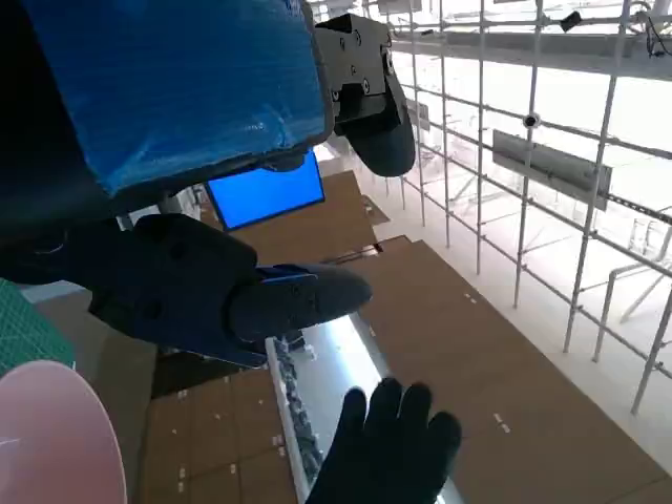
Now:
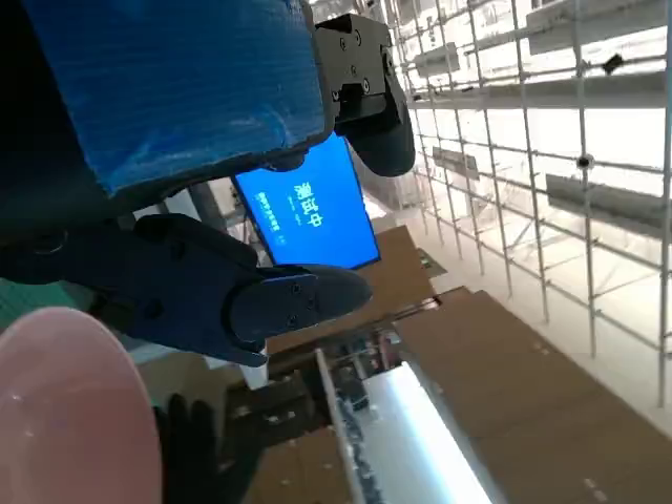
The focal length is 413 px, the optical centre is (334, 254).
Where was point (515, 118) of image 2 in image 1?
[470, 69]
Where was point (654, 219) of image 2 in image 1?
[585, 183]
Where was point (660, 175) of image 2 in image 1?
[597, 141]
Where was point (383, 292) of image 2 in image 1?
[326, 236]
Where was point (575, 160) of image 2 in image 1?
[523, 118]
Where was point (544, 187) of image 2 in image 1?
[490, 143]
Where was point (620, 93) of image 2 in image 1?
[573, 54]
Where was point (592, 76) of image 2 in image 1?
[550, 32]
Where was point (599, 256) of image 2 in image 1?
[531, 215]
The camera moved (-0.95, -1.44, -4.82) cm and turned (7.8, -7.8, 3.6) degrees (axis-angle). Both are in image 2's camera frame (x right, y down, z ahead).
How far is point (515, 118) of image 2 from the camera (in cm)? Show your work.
Match in image 1: (470, 69)
Lens distortion: small
Without the rotation = (470, 69) rotated by (-7.8, 7.8, -3.6) degrees = (516, 116)
Disparity in y = 116 - 118 = -2 px, too small to triangulate
Depth by eye: about 378.0 cm
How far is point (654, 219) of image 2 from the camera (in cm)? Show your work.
Match in image 1: (585, 183)
Lens distortion: small
Without the rotation = (585, 183) rotated by (-7.8, 7.8, -3.6) degrees = (660, 217)
Disparity in x = 660 - 654 = 6 px, too small to triangulate
Depth by eye: about 273.3 cm
